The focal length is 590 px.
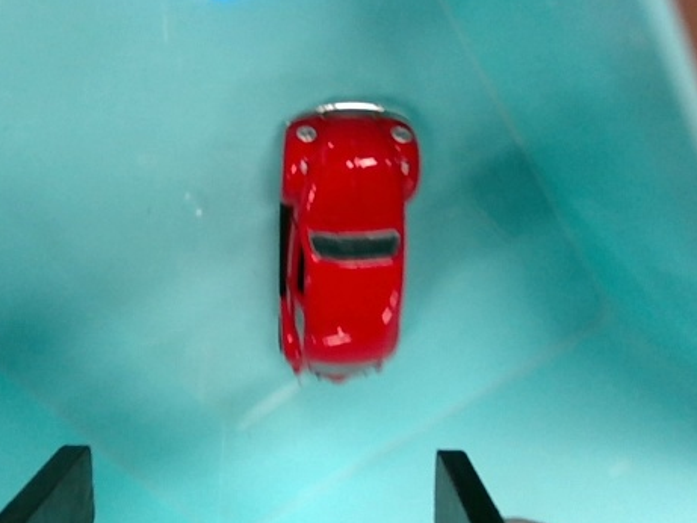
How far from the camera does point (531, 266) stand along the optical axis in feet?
0.852

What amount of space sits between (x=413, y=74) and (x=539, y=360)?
0.141m

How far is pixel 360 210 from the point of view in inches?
8.37

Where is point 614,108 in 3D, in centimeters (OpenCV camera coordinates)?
(7.9, -4.6, 17.9)

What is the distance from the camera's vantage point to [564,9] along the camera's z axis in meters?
0.164

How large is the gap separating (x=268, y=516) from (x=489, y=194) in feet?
0.617

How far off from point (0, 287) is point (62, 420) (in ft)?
0.220

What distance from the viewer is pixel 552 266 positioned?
261 mm

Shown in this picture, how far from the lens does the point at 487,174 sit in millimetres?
246

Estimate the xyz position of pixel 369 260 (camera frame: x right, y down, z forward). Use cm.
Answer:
(0.7, 0.0, 21.6)

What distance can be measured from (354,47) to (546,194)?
101 millimetres

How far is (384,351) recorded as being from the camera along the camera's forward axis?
23.4 cm

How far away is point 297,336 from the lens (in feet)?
0.772

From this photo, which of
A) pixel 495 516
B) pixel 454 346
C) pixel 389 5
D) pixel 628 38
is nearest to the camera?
pixel 495 516

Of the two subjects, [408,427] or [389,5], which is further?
[408,427]

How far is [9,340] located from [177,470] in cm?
9.7

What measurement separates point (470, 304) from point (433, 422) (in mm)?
61

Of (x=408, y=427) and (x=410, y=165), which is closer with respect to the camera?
(x=410, y=165)

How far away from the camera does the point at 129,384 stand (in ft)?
0.839

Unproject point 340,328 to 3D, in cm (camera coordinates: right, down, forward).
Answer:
(-0.3, 2.6, 22.5)

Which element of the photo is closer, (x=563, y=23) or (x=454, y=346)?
(x=563, y=23)

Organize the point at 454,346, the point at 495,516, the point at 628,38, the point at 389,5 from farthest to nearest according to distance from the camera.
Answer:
the point at 454,346, the point at 389,5, the point at 628,38, the point at 495,516

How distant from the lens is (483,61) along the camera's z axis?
0.737ft
